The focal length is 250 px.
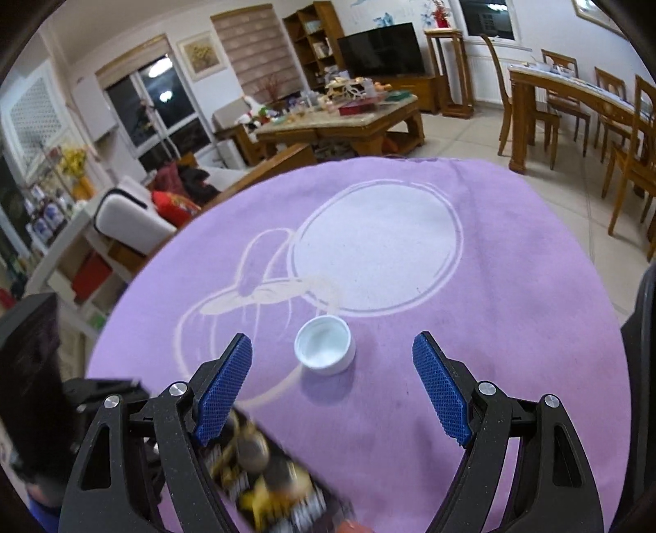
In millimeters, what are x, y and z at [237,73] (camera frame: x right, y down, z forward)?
(-1339, -2917, 2667)

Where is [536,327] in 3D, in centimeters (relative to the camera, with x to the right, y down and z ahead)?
(13.7, 3.5, 12.4)

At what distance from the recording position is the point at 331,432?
0.453 feet

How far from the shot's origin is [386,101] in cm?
157.2

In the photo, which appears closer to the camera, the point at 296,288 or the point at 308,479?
the point at 308,479

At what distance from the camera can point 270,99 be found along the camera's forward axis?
318.8 centimetres

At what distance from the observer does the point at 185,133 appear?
2679 mm

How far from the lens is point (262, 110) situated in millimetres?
2726

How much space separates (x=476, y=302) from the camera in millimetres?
158

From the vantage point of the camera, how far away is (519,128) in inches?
44.29

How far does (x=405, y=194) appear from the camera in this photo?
25.8 cm

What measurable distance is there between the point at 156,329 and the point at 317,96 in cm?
249.9

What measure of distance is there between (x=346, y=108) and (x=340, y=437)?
1.88m

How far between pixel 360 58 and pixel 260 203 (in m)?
3.64

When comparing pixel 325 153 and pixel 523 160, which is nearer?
pixel 523 160

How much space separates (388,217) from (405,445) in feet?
0.67

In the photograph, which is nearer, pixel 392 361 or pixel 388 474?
pixel 388 474
